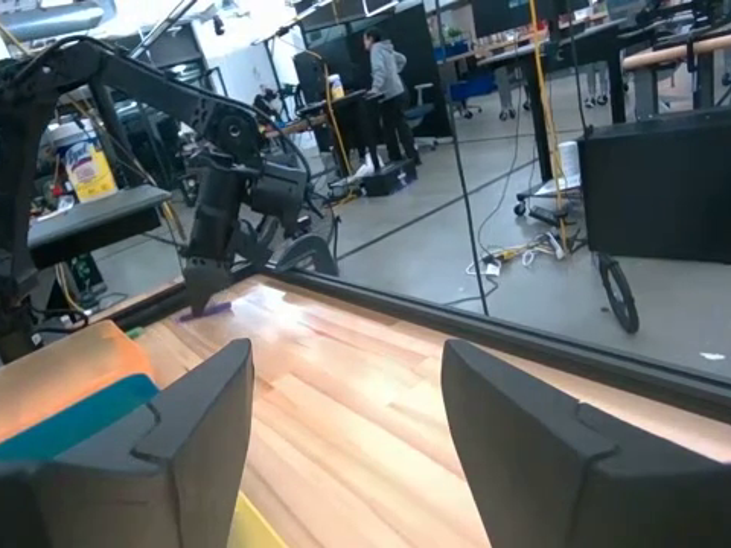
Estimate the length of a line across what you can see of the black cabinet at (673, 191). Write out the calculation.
Real size ≈ 57.6 cm
Endpoints: (673, 113), (673, 259)
Apparent size = 259 - 113 = 146 px
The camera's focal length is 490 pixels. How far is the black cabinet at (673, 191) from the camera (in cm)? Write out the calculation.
Depth = focal length * real size / apparent size = 490 * 57.6 / 146 = 193.3 cm
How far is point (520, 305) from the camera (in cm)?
198.8
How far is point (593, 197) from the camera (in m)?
2.100
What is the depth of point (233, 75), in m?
5.027
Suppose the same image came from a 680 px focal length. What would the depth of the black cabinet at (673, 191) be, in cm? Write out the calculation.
Depth = focal length * real size / apparent size = 680 * 57.6 / 146 = 268.3 cm
